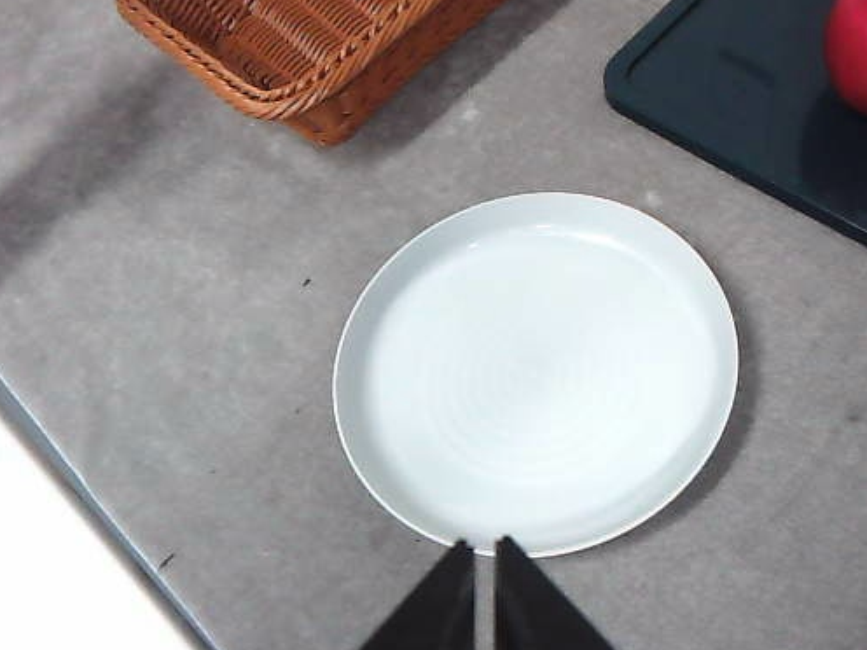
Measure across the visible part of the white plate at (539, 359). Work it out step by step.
Physical size ≈ 18.4 cm
Opposite edges: (334, 374), (736, 374)
Apparent size = 736 - 334 = 402 px
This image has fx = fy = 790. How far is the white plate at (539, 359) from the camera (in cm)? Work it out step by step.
Depth = focal length × physical size / apparent size = 790 × 18.4 / 402 = 36.2 cm
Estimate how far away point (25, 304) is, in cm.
46.4
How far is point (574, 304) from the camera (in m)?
0.381
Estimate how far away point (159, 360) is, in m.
0.424
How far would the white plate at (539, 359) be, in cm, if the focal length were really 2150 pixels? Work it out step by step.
Depth = focal length × physical size / apparent size = 2150 × 18.4 / 402 = 98.4 cm
